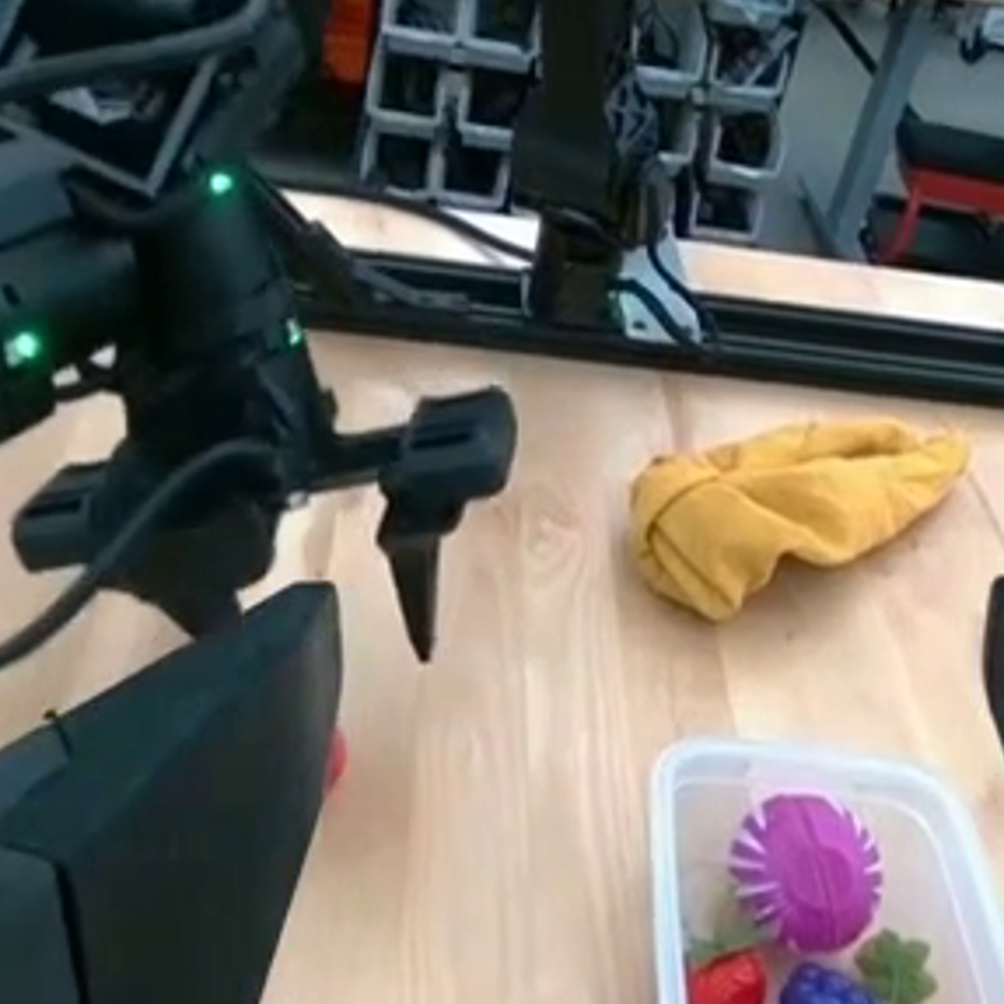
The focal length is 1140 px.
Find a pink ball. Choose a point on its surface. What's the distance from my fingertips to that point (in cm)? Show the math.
Where the fingertips would meet: pixel (658, 626), depth ≈ 10.9 cm
Pink ball: pixel (806, 851), depth ≈ 40.3 cm
Forward = object depth - fingertip depth = 40.3 - 10.9 = 29.4 cm
Right of the fingertips ≈ 8.1 cm
Down from the fingertips ≈ 13.0 cm
Straight-line distance = √(forward² + right² + down²) = √(29.4² + 8.1² + 13.0²) = 33.2 cm
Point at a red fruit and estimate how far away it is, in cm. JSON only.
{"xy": [729, 988], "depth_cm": 37.3}
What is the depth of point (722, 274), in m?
0.820
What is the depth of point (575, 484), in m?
0.618
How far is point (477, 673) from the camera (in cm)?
50.1
